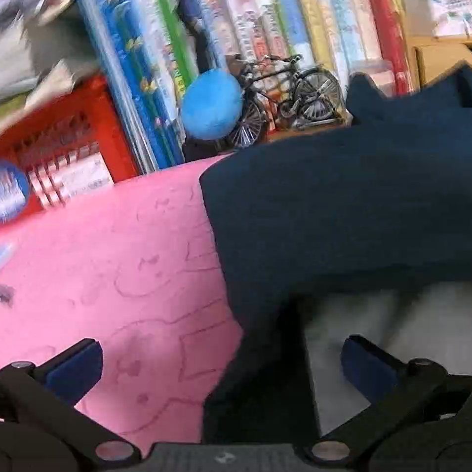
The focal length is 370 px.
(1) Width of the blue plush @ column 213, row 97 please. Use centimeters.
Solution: 6.2 cm.
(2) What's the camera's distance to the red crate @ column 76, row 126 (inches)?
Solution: 14.2 in.
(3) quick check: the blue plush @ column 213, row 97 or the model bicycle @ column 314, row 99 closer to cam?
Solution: The blue plush.
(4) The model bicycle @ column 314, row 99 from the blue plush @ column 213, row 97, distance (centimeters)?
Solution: 13.7 cm.
